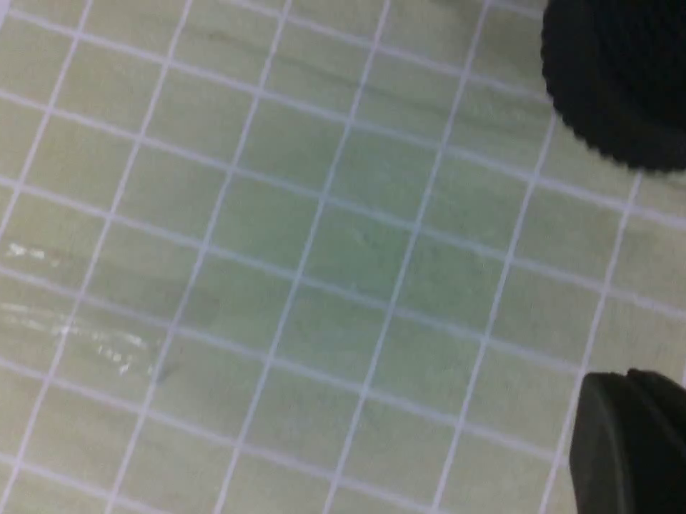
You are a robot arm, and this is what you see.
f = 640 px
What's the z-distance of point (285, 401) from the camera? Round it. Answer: The depth is 12 inches.
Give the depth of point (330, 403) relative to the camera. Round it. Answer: The camera is 12 inches from point (330, 403).
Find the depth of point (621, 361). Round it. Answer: 12 inches or so.
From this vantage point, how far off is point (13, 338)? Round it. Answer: Looks like 13 inches.
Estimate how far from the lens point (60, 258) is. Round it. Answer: Depth: 13 inches.
